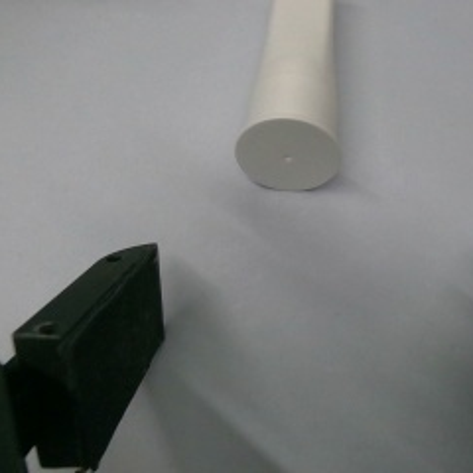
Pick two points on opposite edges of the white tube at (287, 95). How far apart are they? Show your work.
True size: about 2.0 cm
Endpoints: (253, 95), (334, 95)
Apparent size = 334 - 253 = 81 px
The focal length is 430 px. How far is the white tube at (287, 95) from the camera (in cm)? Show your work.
Distance from the camera = focal length * true size / apparent size = 430 * 2.0 / 81 = 10.6 cm
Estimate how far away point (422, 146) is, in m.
0.129
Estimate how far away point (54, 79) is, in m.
0.142
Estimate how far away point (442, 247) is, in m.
0.113
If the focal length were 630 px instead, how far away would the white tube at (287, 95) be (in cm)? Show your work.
Distance from the camera = focal length * true size / apparent size = 630 * 2.0 / 81 = 15.6 cm
